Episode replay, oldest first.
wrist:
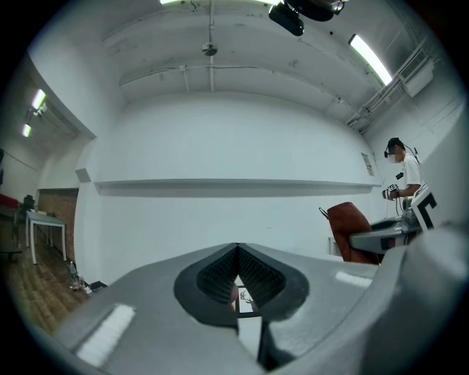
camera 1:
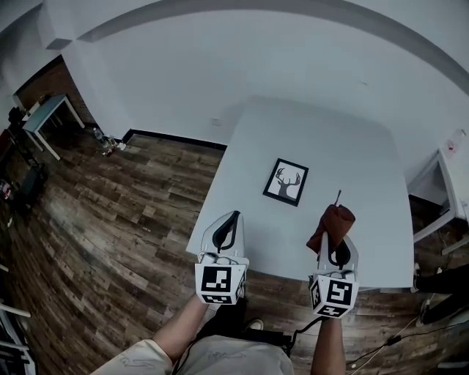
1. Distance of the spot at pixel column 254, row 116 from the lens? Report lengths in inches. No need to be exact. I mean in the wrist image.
About 50in.
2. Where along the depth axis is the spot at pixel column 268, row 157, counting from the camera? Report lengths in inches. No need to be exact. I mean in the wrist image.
About 43in.
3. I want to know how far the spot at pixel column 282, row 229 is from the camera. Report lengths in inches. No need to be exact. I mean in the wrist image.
About 41in.
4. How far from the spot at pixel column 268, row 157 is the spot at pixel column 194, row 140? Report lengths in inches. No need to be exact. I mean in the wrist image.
About 31in.
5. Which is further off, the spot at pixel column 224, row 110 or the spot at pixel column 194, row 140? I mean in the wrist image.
The spot at pixel column 224, row 110.
